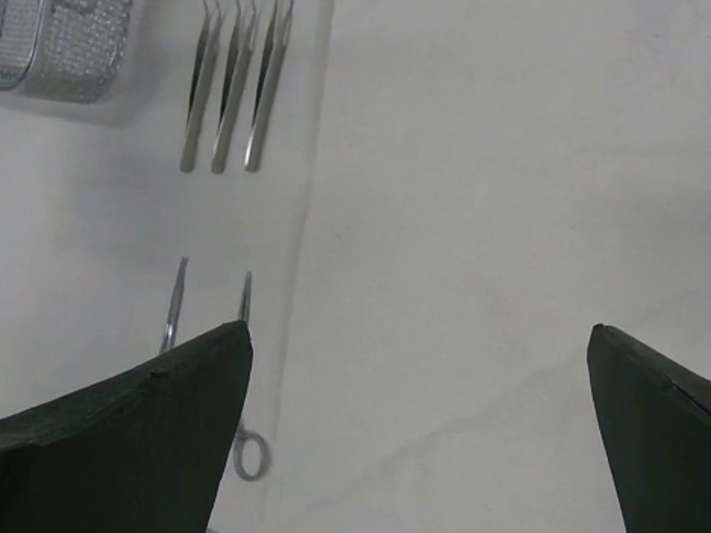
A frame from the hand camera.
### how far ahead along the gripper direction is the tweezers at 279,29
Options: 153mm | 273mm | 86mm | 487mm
273mm

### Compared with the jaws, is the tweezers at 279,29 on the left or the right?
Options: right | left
left

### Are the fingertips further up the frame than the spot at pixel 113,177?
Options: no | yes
no

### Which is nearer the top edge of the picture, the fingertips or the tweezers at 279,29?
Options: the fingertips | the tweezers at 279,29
the tweezers at 279,29

